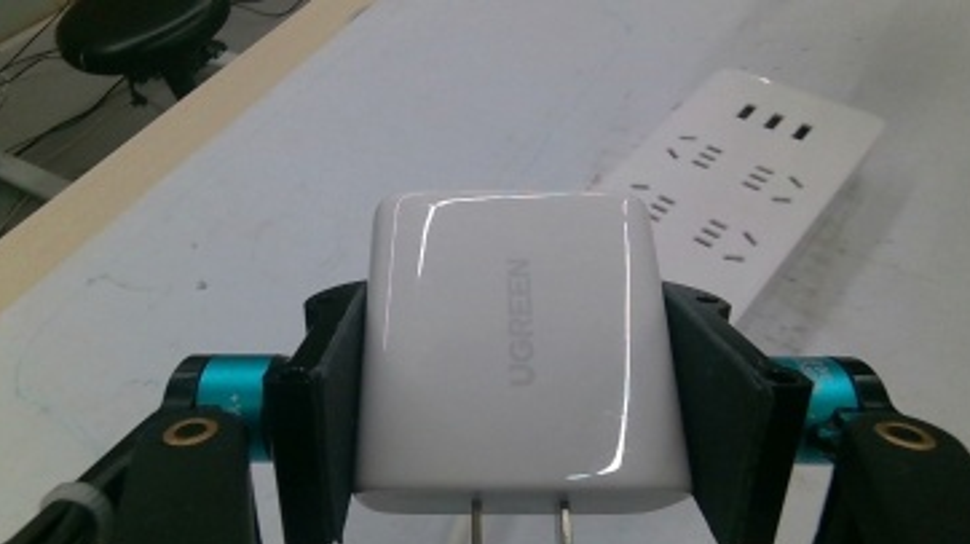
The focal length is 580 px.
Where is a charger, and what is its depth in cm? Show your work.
Position in the image: (518, 400)
Edge pixels: (363, 405), (676, 405)
Span in the image = 676 − 363 = 313 px
Real span ≈ 5.0 cm
Distance = focal length × real span / span in the image = 580 × 5.0 / 313 = 9.3 cm
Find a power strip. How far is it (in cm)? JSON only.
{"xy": [740, 170], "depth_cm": 26.8}
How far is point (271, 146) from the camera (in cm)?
36.9
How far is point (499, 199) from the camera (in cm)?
11.2
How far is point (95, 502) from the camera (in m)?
0.07
